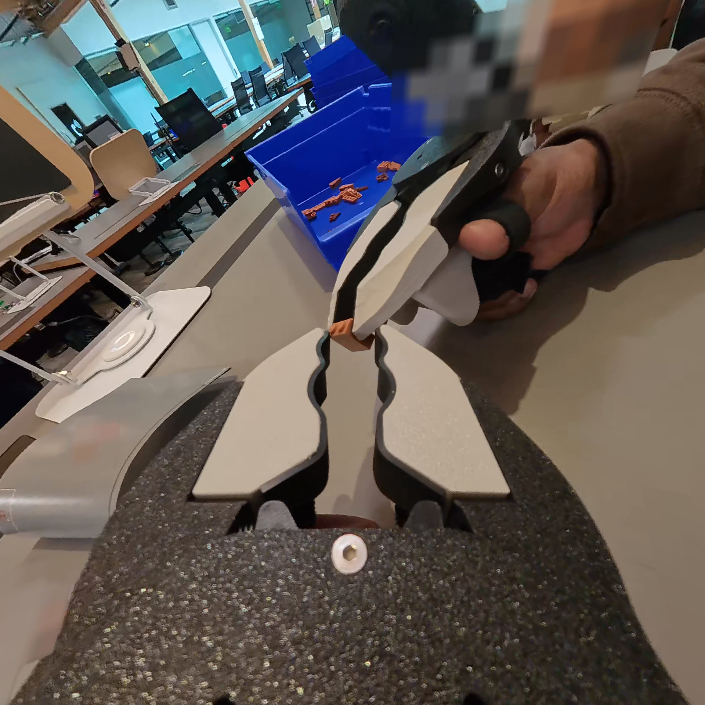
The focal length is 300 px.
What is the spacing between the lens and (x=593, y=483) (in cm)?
14.2

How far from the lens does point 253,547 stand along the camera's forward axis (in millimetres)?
50

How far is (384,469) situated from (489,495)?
23mm

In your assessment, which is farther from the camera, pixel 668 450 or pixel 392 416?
pixel 668 450

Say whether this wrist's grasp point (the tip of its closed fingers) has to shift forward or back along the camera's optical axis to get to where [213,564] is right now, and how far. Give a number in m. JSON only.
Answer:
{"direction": "back", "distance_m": 0.096}

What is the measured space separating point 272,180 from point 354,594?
346 mm

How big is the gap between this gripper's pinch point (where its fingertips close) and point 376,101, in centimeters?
46.5

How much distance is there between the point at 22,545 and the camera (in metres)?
0.240

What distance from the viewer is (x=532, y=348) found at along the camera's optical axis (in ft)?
0.645

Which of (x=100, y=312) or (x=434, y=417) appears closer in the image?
(x=434, y=417)

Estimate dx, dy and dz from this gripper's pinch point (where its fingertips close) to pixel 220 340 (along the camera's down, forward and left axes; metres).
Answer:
(-0.005, 0.191, 0.148)

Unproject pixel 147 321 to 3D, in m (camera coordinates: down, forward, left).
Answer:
(-0.044, 0.414, 0.287)

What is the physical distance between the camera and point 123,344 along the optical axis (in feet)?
1.274

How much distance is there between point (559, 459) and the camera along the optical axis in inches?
5.99

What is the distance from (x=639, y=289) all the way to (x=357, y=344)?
20.1 cm

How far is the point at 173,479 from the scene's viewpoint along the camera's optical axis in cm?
6.6

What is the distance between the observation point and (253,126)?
2103 millimetres

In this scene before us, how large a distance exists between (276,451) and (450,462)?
42 millimetres

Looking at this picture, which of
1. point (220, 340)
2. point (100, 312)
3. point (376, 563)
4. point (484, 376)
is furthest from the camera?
point (100, 312)

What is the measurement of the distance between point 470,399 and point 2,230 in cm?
48.5

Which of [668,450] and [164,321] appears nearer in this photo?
[668,450]

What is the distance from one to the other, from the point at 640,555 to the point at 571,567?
0.381ft

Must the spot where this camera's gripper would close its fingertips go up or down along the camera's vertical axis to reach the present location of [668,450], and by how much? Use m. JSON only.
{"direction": "down", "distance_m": 0.056}

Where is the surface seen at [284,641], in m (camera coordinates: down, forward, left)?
(0.040, 0.041, 0.009)

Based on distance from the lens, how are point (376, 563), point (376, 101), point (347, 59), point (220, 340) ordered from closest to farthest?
point (376, 563), point (220, 340), point (376, 101), point (347, 59)

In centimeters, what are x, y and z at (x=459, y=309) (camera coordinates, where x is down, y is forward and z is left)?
(-2.2, 15.0, -5.5)

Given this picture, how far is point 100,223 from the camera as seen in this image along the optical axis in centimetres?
166.5
